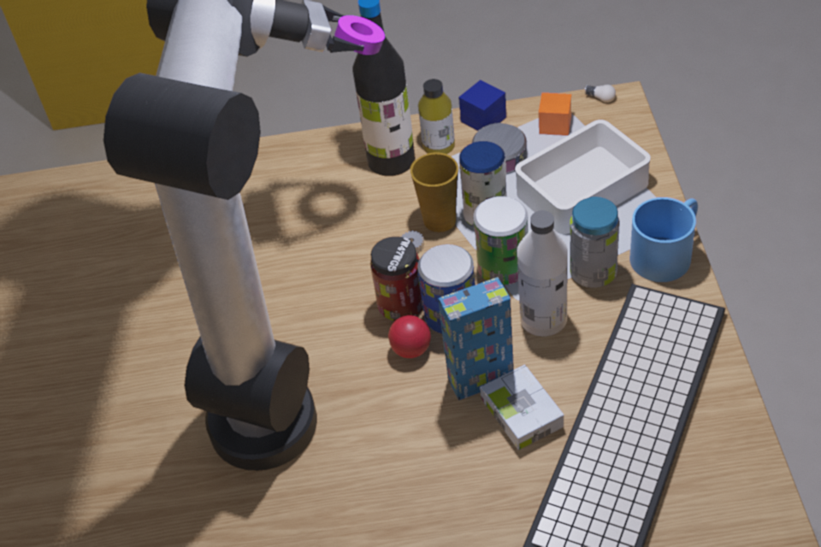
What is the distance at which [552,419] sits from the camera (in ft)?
4.877

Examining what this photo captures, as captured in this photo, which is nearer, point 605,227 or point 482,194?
point 605,227

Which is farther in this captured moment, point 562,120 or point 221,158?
point 562,120

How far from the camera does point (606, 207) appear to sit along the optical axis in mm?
1587

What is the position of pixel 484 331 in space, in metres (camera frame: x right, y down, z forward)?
(0.091, 0.071, 1.467)

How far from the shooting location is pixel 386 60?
5.555 ft

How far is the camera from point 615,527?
4.567 ft

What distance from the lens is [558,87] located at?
3158 millimetres

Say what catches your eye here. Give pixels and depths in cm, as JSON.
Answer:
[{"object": "block", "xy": [482, 106], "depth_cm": 185.1}, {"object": "bottle", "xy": [383, 103], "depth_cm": 173.3}]

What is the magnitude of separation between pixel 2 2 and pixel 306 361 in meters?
1.845

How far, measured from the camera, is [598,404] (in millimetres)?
1508

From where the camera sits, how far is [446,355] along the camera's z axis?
1526mm

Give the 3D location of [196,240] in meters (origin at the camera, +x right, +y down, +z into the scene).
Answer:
(-0.225, -0.035, 1.249)

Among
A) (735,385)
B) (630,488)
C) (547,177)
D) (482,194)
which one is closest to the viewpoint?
(630,488)

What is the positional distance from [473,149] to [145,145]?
2.086ft

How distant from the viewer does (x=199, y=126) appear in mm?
1138

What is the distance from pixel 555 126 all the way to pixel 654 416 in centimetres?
55.5

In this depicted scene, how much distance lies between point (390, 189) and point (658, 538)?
2.279ft
